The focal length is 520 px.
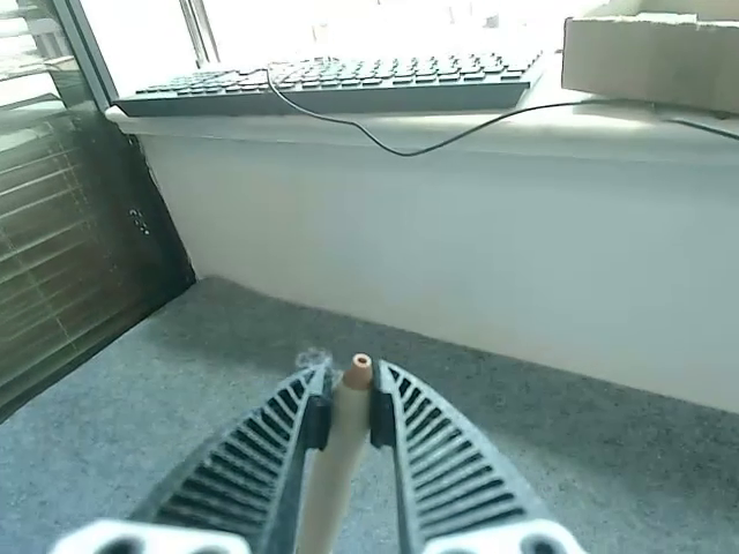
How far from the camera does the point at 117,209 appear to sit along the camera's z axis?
72.8 cm

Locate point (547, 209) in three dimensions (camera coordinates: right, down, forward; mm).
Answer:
(144, -59, 453)

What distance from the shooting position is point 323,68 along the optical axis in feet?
1.716

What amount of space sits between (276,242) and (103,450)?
30.5 cm

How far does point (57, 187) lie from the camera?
0.664 meters

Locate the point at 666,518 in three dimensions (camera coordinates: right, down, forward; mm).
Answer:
(217, 184, 397)

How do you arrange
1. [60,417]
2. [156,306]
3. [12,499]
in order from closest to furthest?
[12,499] → [60,417] → [156,306]

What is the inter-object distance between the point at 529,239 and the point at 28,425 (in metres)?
0.602

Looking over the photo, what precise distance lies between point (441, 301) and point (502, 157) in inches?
7.70

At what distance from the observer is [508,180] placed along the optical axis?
0.454 meters

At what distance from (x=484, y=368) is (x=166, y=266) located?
1.698 ft

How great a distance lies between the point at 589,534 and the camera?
398 millimetres

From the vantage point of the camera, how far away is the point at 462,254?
53.0 cm

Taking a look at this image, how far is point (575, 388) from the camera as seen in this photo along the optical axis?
0.519 m

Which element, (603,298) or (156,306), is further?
(156,306)

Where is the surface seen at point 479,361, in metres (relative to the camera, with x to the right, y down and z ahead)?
(0.107, 0.093, 0.572)

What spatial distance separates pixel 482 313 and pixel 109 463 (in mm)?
421

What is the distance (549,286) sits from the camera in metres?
0.500

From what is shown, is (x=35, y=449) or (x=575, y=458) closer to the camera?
(x=575, y=458)

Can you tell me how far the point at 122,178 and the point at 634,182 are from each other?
0.645 meters

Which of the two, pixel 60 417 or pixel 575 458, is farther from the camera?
pixel 60 417

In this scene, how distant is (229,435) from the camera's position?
0.100 metres

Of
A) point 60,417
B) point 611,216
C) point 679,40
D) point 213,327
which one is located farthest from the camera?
point 213,327
